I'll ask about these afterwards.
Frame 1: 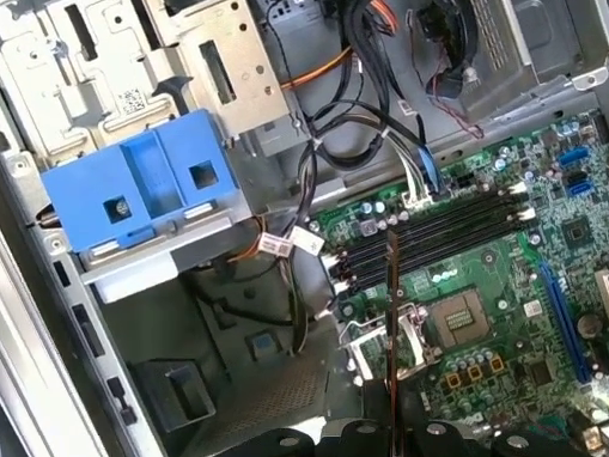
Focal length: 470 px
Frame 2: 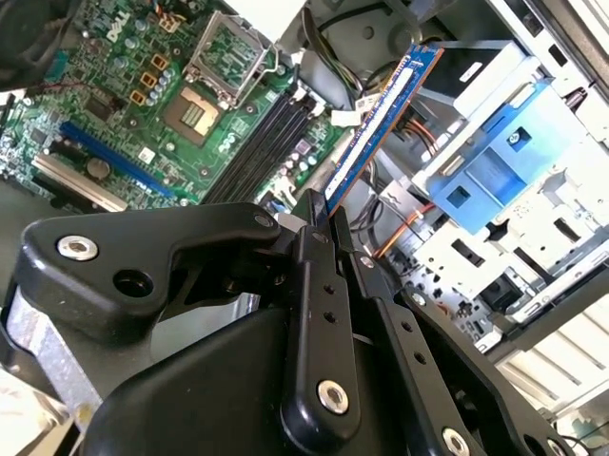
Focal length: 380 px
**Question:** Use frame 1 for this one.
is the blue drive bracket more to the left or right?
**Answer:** Left.

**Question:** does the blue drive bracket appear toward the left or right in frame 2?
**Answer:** Right.

